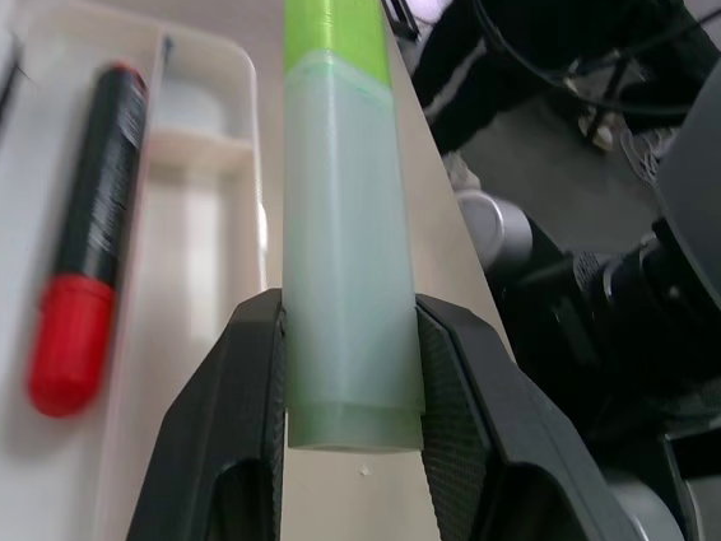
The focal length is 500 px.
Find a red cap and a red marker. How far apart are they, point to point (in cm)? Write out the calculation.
Red cap: at (77, 309), depth ≈ 12.5 cm
Red marker: at (74, 335), depth ≈ 12.2 cm
Offset in the image plane ≈ 0.6 cm
Depth offset = 12.5 - 12.2 = 0.3 cm
Straight-line distance = √(offset in the image plane² + depth offset²) = √(0.6² + 0.3²) = 0.7 cm
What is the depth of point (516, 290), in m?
0.387
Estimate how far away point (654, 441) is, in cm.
29.8
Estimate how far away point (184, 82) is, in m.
0.206
